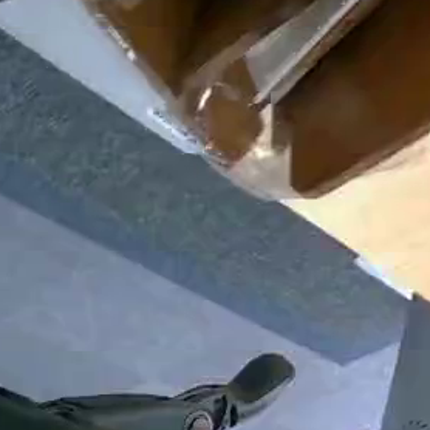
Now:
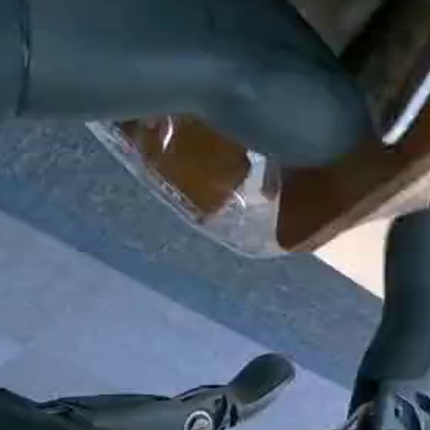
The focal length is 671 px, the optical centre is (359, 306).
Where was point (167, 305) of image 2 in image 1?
[146, 276]
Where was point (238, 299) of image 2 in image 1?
[216, 269]
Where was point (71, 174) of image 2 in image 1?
[46, 144]
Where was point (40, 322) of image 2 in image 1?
[18, 295]
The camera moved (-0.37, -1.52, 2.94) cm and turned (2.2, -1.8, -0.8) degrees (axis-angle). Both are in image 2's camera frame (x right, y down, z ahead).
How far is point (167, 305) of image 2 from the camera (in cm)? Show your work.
Same point in image 1: (146, 276)
Lens distortion: small
With the camera's turn undone = (146, 276) rotated by (-2.2, 1.8, 0.8) degrees = (169, 299)
Disparity in y = 299 − 305 = -6 px, too small to triangulate
Estimated depth ≈ 168.8 cm
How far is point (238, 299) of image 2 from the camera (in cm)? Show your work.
Same point in image 1: (216, 269)
Lens distortion: small
With the camera's turn undone = (216, 269) rotated by (-2.2, 1.8, 0.8) degrees = (238, 293)
Disparity in y = 293 − 299 = -6 px, too small to triangulate
Estimated depth ≈ 166.4 cm
